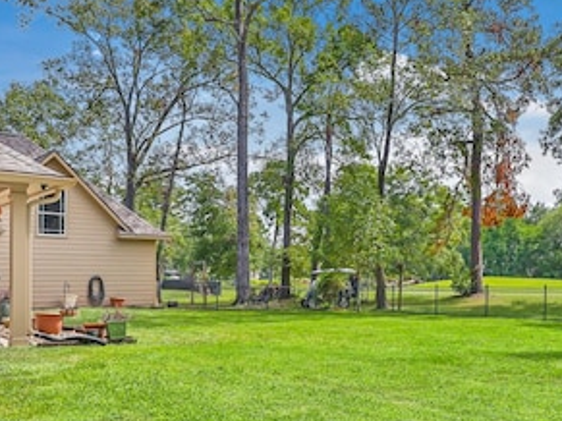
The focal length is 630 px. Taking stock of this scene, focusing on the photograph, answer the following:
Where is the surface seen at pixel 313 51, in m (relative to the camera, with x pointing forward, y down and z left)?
(24.08, -5.91, -1.35)

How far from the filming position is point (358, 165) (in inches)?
984

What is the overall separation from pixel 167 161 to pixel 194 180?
1912mm

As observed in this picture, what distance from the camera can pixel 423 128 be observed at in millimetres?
22935

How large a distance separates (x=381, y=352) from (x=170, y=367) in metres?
3.23

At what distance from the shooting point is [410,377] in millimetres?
7374

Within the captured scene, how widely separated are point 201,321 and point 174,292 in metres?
21.0

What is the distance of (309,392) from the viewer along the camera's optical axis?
6.61 meters

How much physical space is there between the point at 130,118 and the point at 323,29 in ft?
35.1

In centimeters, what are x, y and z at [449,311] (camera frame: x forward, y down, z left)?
(1934, 325, -539)

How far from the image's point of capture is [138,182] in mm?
31418

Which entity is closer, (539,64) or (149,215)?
(539,64)

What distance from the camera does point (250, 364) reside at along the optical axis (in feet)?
28.4

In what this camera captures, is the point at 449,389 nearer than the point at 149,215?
Yes

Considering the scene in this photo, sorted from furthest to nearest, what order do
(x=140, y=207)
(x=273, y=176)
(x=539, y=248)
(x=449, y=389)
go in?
(x=539, y=248), (x=140, y=207), (x=273, y=176), (x=449, y=389)

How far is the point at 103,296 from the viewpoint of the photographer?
2246 cm

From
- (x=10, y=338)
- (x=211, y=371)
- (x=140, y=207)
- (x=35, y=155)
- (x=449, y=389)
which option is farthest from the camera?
(x=140, y=207)

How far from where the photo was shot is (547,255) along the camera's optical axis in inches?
2301

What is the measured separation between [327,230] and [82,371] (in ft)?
50.3

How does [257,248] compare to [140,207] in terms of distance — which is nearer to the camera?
[257,248]

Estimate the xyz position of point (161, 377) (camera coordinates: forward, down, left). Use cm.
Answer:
(770, 200, 138)

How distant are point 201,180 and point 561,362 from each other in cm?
2401

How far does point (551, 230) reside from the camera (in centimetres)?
5802
